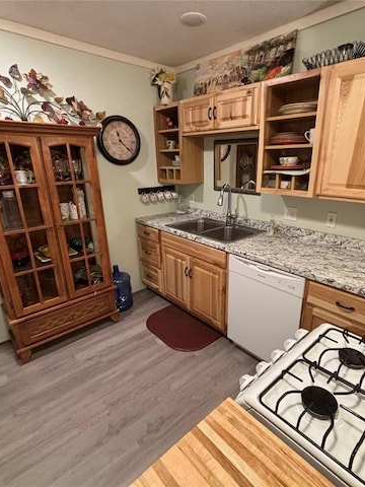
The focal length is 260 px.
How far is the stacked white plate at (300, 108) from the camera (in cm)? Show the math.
Edges: (278, 110), (317, 105)
Real span ~ 26.5 cm
Apparent span = sqrt((317 - 278)**2 + (110 - 105)**2) = 39 px
Depth = focal length * real span / apparent span = 260 * 26.5 / 39 = 176.7 cm
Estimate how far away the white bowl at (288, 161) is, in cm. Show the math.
Edges: (279, 161), (298, 160)
Real span ~ 14.1 cm
Apparent span = sqrt((298 - 279)**2 + (161 - 160)**2) = 19 px
Depth = focal length * real span / apparent span = 260 * 14.1 / 19 = 192.9 cm
